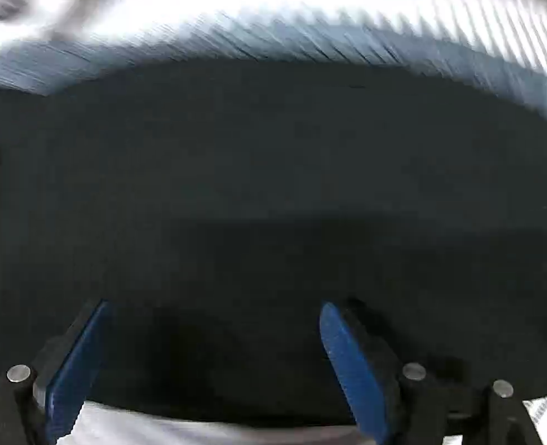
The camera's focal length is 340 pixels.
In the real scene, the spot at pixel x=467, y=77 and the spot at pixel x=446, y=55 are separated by 0.015 m, point to point.
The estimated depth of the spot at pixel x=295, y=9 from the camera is 0.150 m.
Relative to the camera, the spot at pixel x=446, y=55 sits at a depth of 0.132 m.
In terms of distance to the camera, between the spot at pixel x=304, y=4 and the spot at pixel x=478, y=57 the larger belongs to the spot at pixel x=304, y=4.
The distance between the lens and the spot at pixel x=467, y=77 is 0.134 m.
